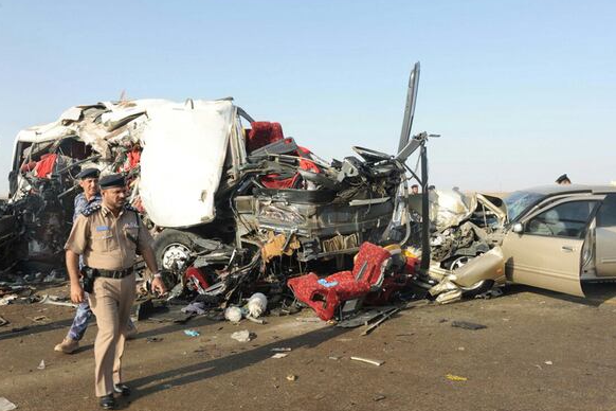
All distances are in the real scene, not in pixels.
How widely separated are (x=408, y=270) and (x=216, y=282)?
2782 mm

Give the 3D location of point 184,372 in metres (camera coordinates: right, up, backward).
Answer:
(-1.10, -1.48, -4.49)

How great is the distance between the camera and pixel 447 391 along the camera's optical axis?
4.14 m

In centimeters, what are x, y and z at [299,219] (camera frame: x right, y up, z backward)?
(-13, -19, -691)

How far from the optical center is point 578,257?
6652mm

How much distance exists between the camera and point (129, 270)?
12.8 ft

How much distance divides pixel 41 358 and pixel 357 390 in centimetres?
307

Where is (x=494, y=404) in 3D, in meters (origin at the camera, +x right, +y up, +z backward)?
(1.36, -1.46, -3.89)

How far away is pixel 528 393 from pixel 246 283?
396 cm

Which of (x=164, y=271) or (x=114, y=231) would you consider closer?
(x=114, y=231)

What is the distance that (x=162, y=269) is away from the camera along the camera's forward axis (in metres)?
7.72

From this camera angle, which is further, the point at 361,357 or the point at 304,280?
the point at 304,280

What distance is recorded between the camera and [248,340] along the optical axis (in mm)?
5494

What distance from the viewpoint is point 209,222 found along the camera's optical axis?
26.3 ft

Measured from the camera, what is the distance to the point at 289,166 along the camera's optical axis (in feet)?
24.3

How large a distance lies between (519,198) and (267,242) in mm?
4266

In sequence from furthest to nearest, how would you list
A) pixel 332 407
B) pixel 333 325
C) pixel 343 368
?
pixel 333 325
pixel 343 368
pixel 332 407

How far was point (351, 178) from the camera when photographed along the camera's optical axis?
6996 millimetres

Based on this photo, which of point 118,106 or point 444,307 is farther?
point 118,106

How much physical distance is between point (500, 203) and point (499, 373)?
254 inches

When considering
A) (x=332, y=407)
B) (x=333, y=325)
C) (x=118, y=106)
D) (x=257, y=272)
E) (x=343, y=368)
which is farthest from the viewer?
(x=118, y=106)

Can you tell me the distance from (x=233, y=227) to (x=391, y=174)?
261 cm

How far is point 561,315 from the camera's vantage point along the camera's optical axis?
21.8ft
